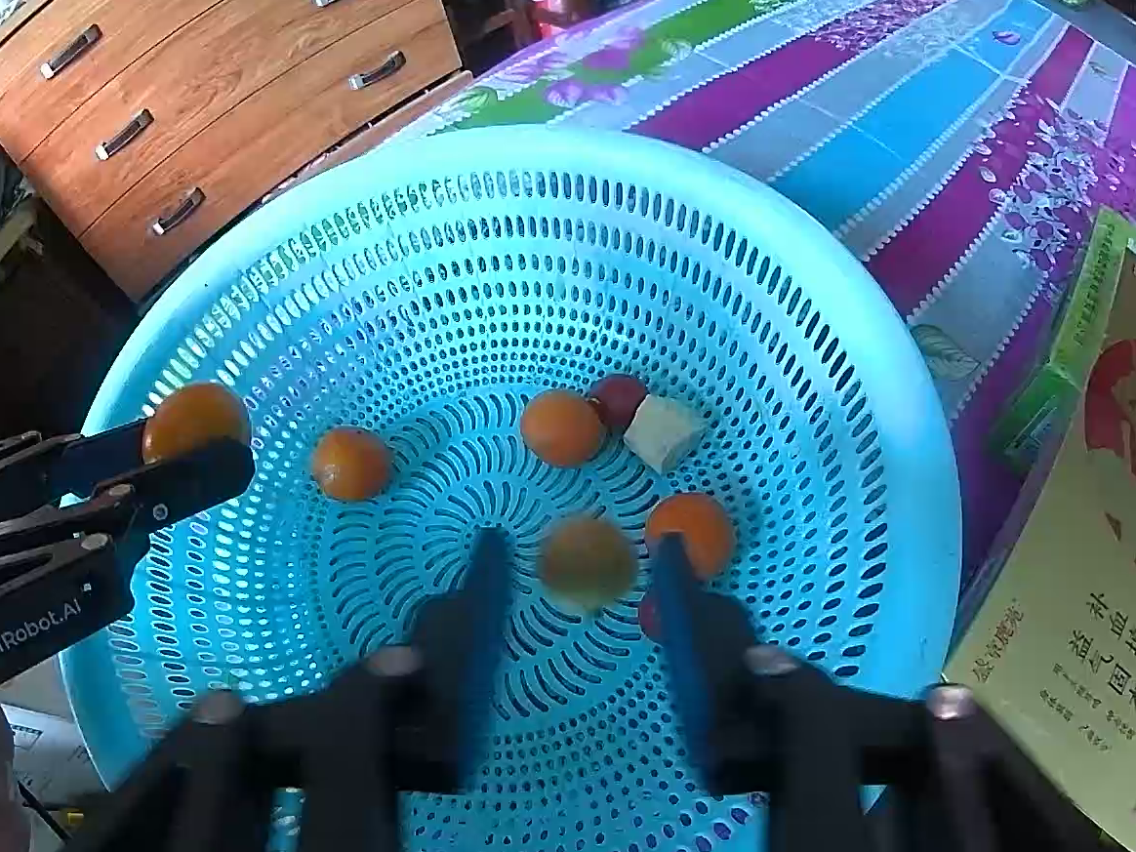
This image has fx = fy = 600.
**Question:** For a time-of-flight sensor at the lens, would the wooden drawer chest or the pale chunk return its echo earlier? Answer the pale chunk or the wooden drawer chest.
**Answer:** the pale chunk

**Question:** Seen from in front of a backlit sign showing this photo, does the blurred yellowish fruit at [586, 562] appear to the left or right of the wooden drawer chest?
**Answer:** right

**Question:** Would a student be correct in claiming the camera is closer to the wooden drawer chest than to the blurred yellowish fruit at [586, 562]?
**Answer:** no

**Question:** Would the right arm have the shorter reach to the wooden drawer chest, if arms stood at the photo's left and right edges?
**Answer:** no

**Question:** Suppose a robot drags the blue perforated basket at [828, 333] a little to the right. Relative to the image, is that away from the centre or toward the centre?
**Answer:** away from the centre

